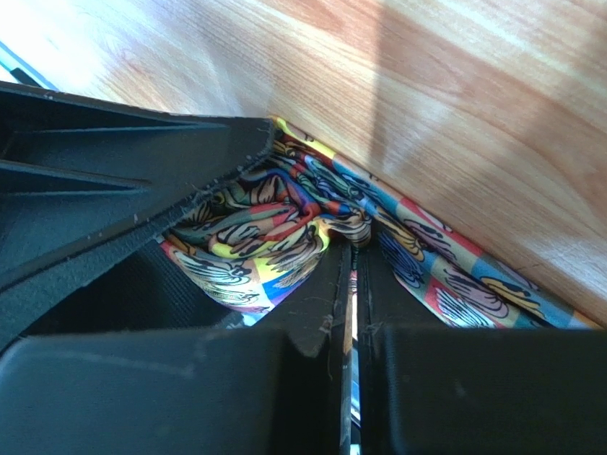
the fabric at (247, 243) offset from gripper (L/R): 3.3 cm to the left.
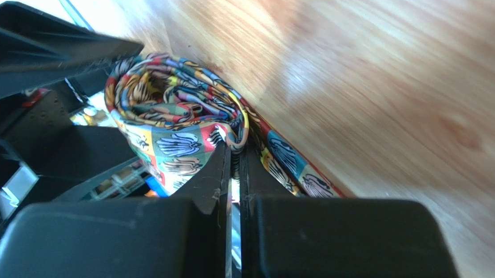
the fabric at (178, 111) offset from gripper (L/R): 3.1 cm to the left.
